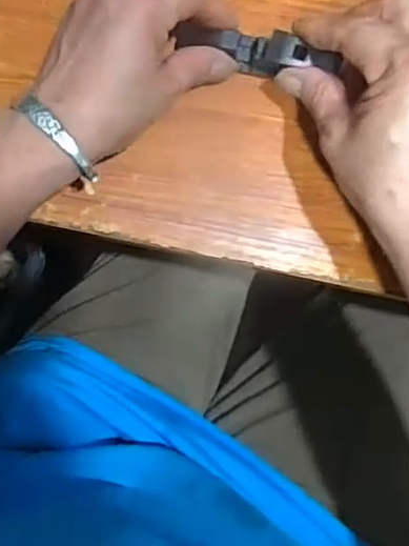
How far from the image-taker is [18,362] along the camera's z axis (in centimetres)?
43.2

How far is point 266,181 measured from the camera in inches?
14.95

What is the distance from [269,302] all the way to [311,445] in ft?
0.418

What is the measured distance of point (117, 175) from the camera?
1.208 feet

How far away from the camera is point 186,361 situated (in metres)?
0.509

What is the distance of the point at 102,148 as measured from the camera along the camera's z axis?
314mm

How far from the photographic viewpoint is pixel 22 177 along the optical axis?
30.0 cm

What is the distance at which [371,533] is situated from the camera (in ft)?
1.622

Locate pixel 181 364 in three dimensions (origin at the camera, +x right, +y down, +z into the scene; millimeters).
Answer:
(-21, 72, 506)

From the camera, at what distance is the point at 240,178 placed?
37.9 cm

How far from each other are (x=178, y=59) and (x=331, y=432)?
30.5cm

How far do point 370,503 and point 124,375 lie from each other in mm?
207

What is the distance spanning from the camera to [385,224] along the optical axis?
0.313 metres

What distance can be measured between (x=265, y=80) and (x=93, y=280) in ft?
0.667

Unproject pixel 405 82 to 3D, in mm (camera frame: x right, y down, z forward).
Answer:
(88, -87, 295)

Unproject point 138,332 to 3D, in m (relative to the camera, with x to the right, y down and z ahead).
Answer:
(-0.053, 0.045, 0.480)
